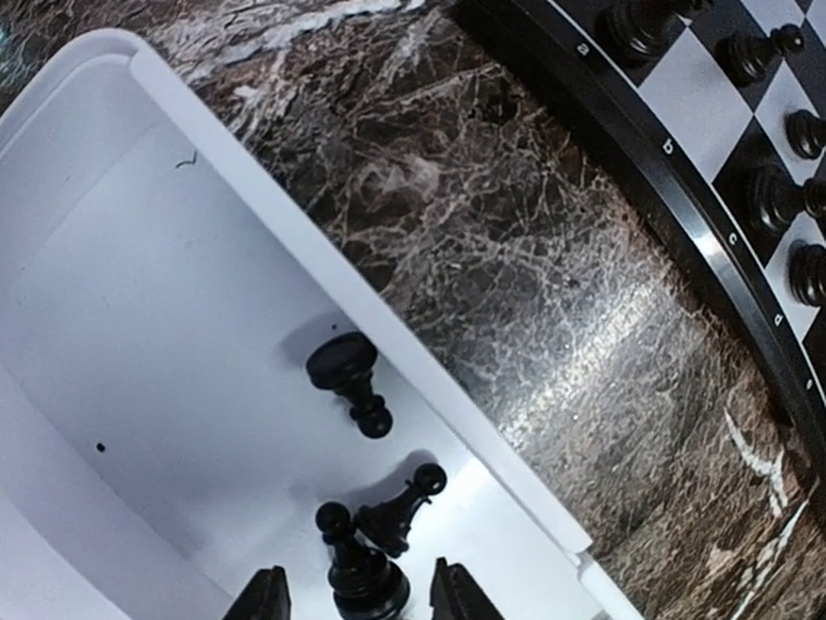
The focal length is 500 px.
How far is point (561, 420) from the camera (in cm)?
12.5
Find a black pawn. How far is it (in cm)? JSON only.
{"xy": [340, 366], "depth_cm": 10.3}
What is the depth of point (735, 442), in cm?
13.1
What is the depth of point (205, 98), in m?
0.11
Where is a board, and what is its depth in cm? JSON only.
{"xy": [683, 137], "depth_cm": 10.0}
